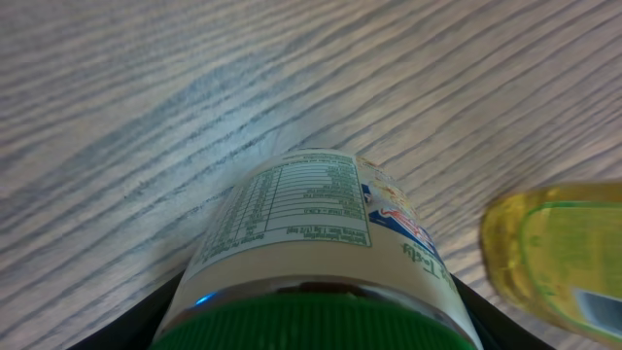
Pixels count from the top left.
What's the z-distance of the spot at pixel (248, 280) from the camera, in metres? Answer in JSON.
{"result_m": 0.057}
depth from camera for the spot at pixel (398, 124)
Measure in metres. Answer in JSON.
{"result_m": 0.155}
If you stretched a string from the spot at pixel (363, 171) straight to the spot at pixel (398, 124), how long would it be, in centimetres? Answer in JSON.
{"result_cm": 7.3}
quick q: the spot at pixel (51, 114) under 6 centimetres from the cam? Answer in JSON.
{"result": false}
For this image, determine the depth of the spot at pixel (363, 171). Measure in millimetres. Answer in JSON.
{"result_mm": 92}
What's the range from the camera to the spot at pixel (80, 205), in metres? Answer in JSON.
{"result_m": 0.128}
